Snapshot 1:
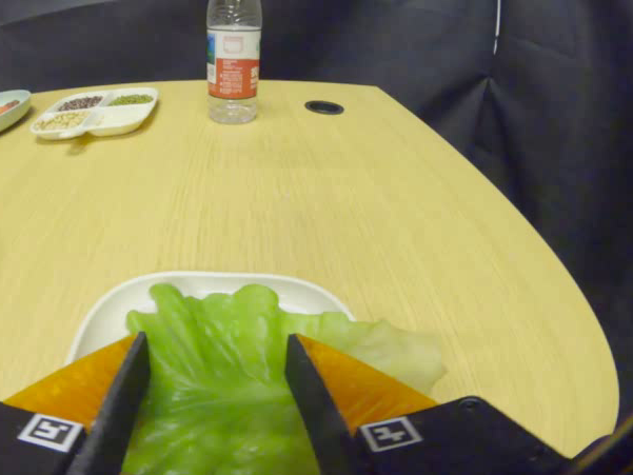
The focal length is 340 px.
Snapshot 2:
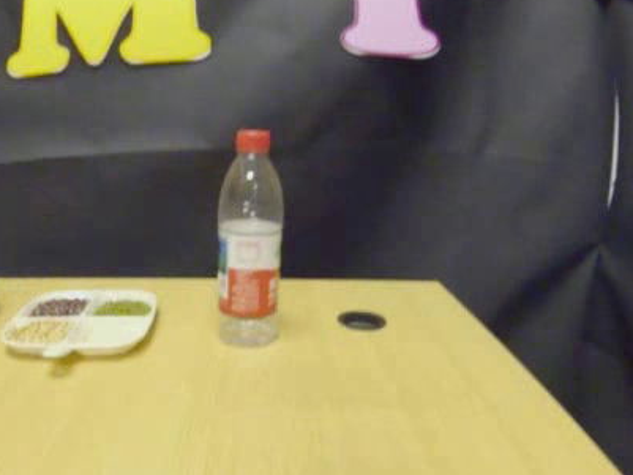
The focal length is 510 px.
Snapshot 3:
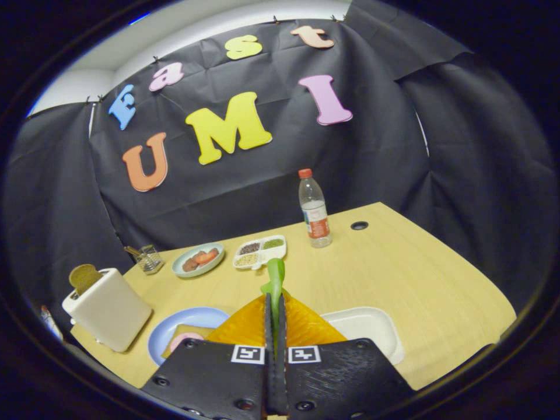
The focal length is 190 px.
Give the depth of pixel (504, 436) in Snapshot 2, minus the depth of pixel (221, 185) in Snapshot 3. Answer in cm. -49.0
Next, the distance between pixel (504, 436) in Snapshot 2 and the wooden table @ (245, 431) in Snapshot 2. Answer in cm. 19.8
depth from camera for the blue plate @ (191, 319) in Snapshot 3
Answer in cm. 29.3
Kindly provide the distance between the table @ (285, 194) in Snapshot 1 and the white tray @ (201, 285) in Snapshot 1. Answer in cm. 12.9
